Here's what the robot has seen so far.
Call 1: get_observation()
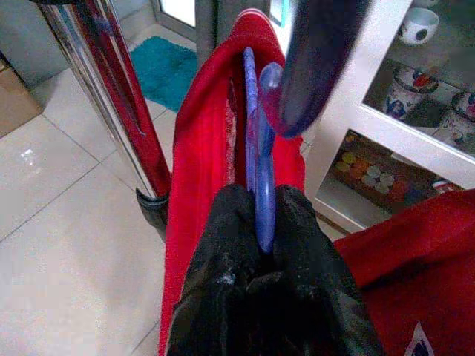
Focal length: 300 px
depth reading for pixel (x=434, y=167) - 0.556 m
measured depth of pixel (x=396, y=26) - 0.411 m
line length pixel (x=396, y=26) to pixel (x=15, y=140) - 1.267 m
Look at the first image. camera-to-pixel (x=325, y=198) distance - 0.874 m
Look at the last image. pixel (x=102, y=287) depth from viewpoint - 0.848 m
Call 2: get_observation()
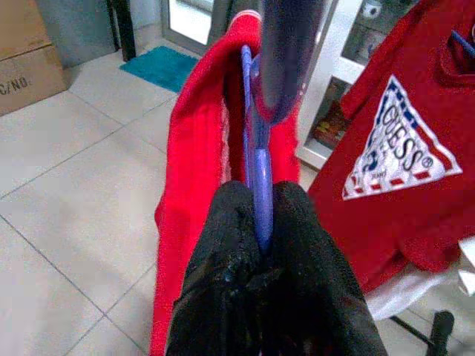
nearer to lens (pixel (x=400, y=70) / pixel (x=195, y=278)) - pixel (x=195, y=278)
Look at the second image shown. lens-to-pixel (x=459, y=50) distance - 0.383 m
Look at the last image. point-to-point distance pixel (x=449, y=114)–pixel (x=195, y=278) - 0.449 m
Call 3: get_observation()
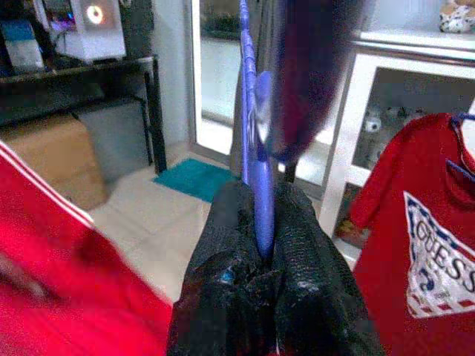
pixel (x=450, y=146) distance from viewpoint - 0.452 m
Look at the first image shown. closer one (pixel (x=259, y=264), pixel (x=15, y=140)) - pixel (x=259, y=264)
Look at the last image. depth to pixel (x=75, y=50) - 1.216 m
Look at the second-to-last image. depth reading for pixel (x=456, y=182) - 0.393 m
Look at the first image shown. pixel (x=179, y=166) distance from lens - 0.144 m
